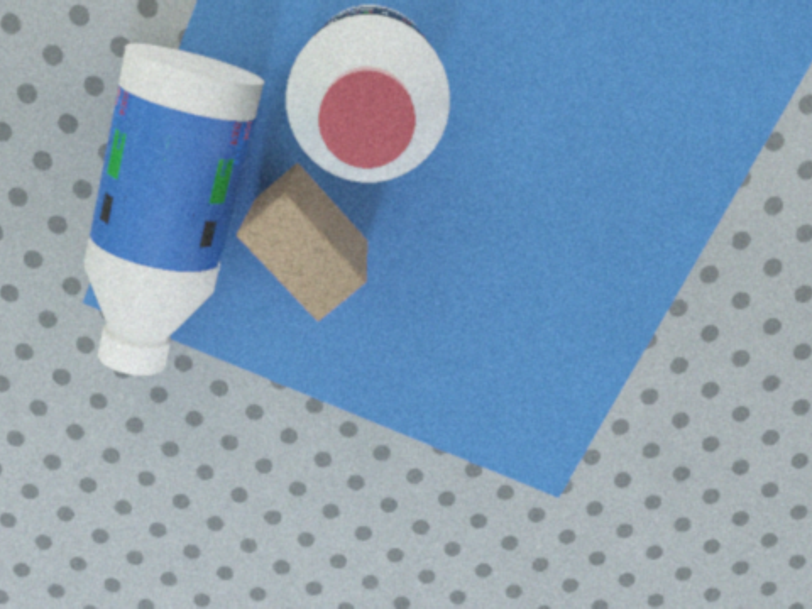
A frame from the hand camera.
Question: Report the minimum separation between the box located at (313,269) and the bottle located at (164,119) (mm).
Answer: Roughly 6 mm

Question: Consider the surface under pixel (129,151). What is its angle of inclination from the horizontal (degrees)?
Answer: Roughly 32°

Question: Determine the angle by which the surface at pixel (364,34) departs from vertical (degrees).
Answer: Roughly 28°

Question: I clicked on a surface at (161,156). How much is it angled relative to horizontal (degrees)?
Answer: Roughly 3°

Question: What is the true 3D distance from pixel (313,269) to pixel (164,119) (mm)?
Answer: Roughly 83 mm

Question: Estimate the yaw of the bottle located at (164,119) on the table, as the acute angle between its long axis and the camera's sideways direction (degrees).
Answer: Roughly 74°

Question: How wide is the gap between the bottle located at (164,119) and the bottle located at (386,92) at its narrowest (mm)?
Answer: Roughly 16 mm

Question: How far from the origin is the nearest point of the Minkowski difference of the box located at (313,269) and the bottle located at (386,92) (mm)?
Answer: Roughly 24 mm

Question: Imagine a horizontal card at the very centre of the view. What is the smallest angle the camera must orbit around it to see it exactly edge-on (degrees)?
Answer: Roughly 71°

